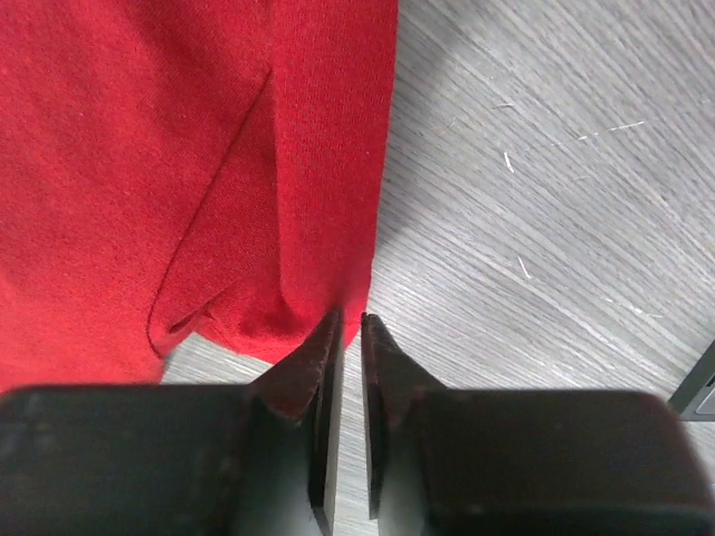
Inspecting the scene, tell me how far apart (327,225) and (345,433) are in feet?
0.501

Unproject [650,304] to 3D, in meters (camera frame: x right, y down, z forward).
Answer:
(0.125, 0.016, 0.185)

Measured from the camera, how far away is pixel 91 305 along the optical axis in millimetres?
140

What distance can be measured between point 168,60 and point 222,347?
127 mm

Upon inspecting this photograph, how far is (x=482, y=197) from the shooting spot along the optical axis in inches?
6.05

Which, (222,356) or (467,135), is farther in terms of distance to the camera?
(222,356)

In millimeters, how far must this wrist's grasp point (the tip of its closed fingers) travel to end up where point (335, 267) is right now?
19

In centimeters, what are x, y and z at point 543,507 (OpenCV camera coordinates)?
(1.3, 1.6, 3.0)

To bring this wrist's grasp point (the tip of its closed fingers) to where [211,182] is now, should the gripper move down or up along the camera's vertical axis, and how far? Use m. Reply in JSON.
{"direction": "up", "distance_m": 0.043}

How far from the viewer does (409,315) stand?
0.620ft

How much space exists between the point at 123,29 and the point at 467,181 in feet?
0.361

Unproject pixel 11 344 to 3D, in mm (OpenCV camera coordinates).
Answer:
(-132, 29, 165)

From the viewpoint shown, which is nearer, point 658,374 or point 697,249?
point 697,249

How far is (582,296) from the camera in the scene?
18.2cm

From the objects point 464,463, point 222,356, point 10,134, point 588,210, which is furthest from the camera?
point 222,356

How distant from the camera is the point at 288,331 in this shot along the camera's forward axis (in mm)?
165

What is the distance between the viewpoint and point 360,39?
4.37 inches

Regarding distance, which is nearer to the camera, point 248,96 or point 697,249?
point 248,96

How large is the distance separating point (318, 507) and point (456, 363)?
5.57 inches

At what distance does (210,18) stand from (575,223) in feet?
0.450

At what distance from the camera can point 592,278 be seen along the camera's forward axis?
0.579 feet

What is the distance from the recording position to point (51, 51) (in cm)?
11.6

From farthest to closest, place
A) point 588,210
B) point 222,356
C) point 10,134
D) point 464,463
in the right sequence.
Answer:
point 222,356 > point 588,210 > point 10,134 > point 464,463

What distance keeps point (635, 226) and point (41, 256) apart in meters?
0.202

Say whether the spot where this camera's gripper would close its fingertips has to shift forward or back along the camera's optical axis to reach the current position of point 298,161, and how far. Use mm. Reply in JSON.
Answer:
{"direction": "back", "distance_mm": 22}

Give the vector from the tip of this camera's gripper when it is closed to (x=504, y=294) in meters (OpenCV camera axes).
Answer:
(0.063, -0.007, 0.032)

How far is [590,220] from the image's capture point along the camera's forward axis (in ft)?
0.523
